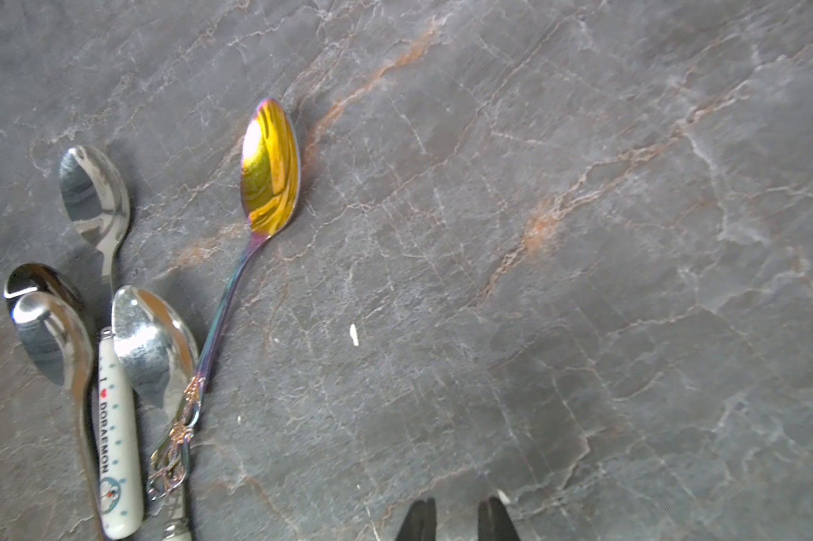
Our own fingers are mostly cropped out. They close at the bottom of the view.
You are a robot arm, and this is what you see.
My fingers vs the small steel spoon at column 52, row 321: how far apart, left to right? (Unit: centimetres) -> 19.0 centimetres to the left to line up with the small steel spoon at column 52, row 321.
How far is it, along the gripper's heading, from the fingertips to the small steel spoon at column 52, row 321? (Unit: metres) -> About 0.082 metres along the axis.
